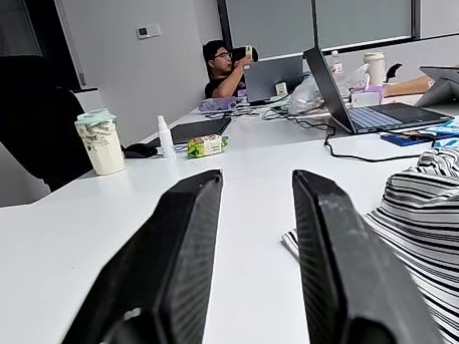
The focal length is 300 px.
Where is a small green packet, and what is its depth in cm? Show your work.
Pixel: (206, 145)
Edges: (187, 150), (224, 142)
Span in pixels = √((224 - 187)² + (150 - 142)²) = 38 px
True span ≈ 9.3 cm
Distance from the camera = focal length · true span / span in pixels = 300 · 9.3 / 38 = 73.4 cm
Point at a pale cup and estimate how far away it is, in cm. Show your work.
Pixel: (98, 141)
Edges: (92, 112), (112, 172)
Span in pixels = √((112 - 92)² + (172 - 112)²) = 63 px
True span ≈ 14.6 cm
Distance from the camera = focal length · true span / span in pixels = 300 · 14.6 / 63 = 69.5 cm
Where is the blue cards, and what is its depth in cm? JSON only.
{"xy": [444, 131], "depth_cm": 66.6}
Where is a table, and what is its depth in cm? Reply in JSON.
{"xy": [43, 239], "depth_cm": 47.3}
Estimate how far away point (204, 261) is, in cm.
7.3
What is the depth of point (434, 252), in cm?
27.8
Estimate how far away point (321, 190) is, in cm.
7.7
